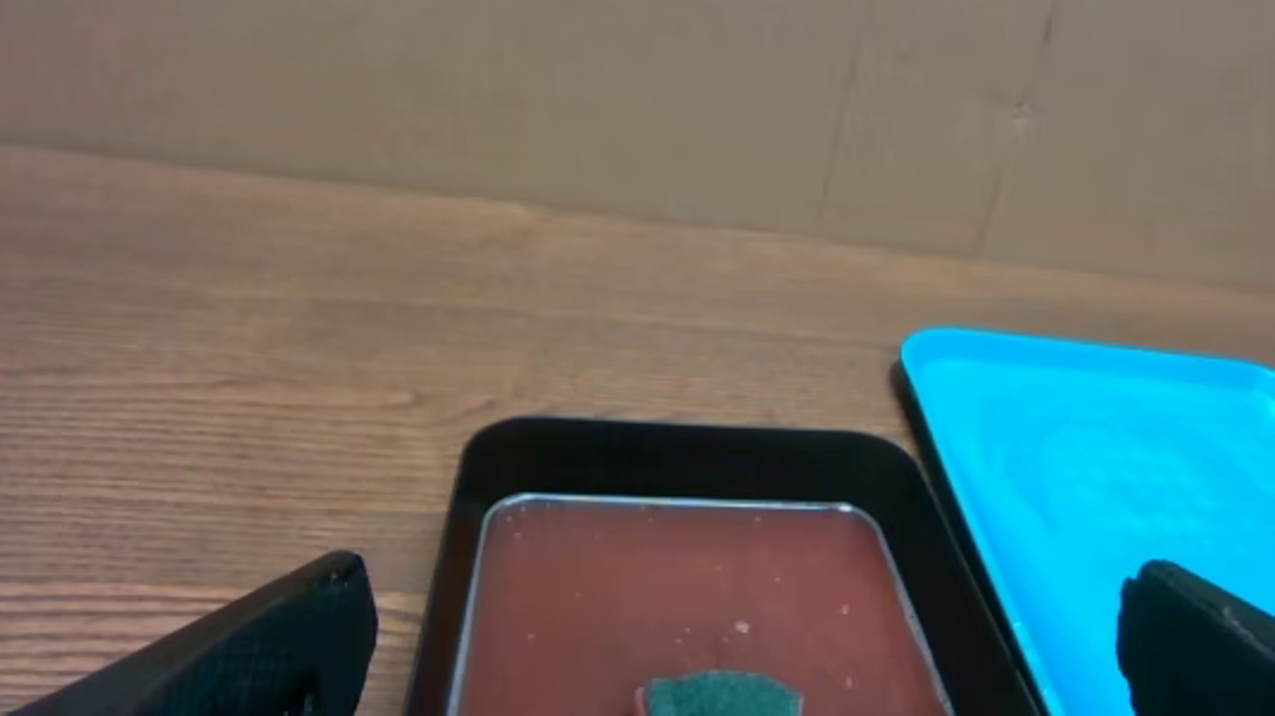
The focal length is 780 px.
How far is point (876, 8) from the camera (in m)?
0.559
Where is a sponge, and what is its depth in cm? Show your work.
Position in the image: (719, 712)
Edges: (645, 710), (800, 710)
Apparent size = 800 - 645 = 155 px
True size ≈ 4.7 cm
Distance = focal length × true size / apparent size = 780 × 4.7 / 155 = 23.7 cm
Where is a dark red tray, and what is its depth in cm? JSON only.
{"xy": [679, 460], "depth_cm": 32.9}
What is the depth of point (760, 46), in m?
0.563
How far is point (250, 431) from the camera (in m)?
0.336
